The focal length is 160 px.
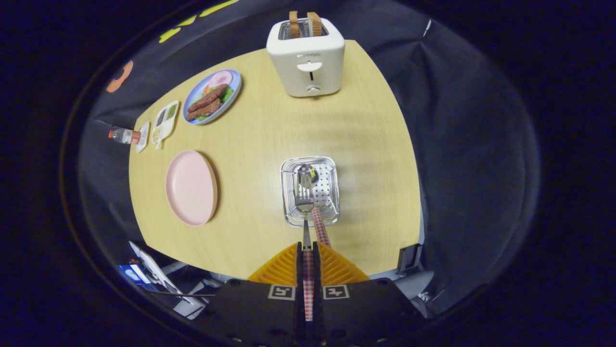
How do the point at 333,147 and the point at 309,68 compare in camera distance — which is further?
the point at 333,147

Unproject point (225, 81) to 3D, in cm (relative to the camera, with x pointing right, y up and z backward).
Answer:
(-25.0, 31.8, -30.9)

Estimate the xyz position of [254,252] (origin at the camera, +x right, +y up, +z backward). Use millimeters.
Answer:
(-134, -202, -305)

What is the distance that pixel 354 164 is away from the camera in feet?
1.013

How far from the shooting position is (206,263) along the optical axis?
30.8cm

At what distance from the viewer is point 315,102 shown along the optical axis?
0.320 m

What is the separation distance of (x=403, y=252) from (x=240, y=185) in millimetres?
416

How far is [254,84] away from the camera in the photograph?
0.326 m

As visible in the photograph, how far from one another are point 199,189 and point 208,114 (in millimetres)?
219

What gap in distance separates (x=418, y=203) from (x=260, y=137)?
1.321ft

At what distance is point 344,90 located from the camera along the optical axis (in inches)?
12.51

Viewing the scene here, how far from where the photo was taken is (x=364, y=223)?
0.299 meters

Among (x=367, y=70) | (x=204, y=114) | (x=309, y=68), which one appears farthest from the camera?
(x=367, y=70)

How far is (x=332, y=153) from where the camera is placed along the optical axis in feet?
1.024

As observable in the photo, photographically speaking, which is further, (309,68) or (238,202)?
(238,202)

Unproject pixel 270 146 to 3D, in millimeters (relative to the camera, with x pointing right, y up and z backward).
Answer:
(-90, 74, -319)

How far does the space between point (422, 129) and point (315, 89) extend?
41.1cm

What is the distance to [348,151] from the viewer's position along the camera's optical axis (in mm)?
311

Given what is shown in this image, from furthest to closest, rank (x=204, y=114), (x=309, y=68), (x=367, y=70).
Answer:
(x=367, y=70), (x=204, y=114), (x=309, y=68)

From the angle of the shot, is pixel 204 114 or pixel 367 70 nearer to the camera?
pixel 204 114

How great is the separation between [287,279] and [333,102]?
370mm

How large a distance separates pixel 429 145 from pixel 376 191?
1.033ft

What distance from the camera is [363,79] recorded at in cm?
31.6
